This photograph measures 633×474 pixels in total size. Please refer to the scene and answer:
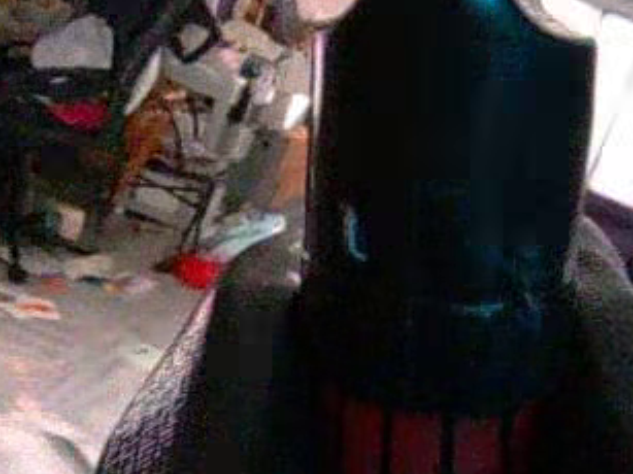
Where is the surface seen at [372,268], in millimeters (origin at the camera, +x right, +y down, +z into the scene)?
(4, 2, 64)

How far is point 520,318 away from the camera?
0.064 metres

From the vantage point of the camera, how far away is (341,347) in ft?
0.219

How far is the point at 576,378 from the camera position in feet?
0.220

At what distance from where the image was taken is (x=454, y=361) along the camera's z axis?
0.209 feet

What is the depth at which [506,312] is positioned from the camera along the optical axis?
0.207ft

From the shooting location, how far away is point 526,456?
0.069 meters

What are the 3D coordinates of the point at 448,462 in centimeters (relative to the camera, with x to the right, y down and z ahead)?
(1.1, 1.8, 6.7)

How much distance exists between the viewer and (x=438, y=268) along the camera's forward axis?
6.2cm

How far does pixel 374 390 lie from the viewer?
2.60 inches

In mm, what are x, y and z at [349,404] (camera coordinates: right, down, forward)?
(3, 13, 68)

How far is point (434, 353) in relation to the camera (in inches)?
2.51
